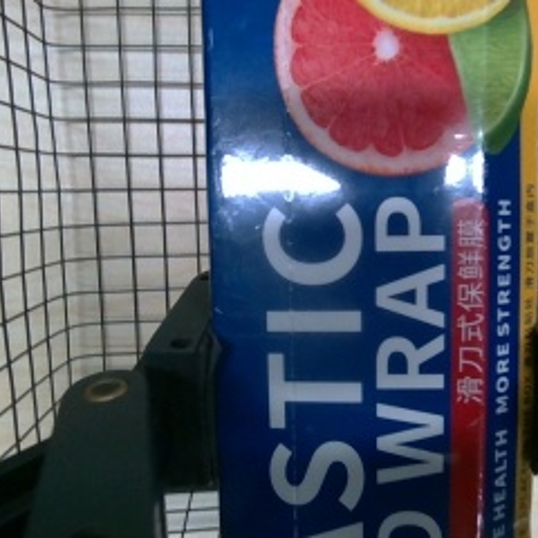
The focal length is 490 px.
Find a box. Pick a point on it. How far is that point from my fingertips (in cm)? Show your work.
Where the fingertips would meet: pixel (357, 301), depth ≈ 11.4 cm
Box: pixel (373, 97), depth ≈ 6.5 cm
Forward = object depth - fingertip depth = 6.5 - 11.4 = -4.9 cm
Right of the fingertips ≈ -0.2 cm
Down from the fingertips ≈ -3.1 cm
Straight-line distance = √(forward² + right² + down²) = √((-4.9)² + (-0.2)² + (-3.1)²) = 5.8 cm
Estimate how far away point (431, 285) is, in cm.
6.7
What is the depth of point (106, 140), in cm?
18.3
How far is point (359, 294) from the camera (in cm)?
6.7
